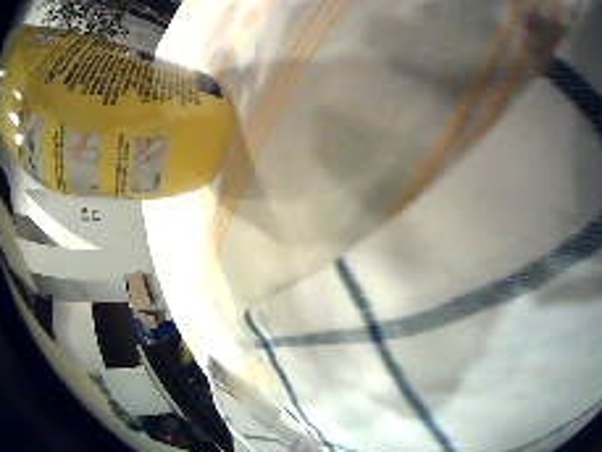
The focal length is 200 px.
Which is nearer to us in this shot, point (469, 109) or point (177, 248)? point (469, 109)
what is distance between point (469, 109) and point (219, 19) 8.1 inches
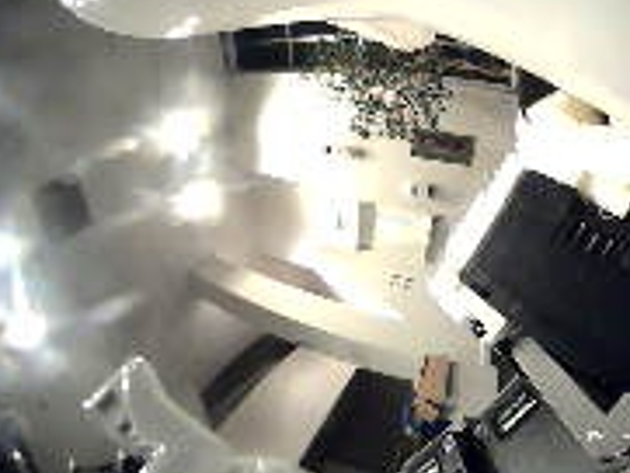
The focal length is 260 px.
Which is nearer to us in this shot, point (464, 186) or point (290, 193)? point (464, 186)
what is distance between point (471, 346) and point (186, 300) 142.4 inches
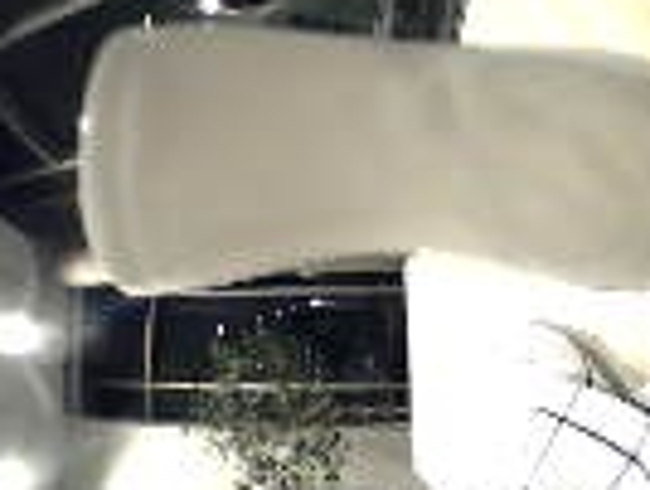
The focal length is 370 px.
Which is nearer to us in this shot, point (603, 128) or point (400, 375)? point (603, 128)
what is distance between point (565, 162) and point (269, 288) 149.2 inches
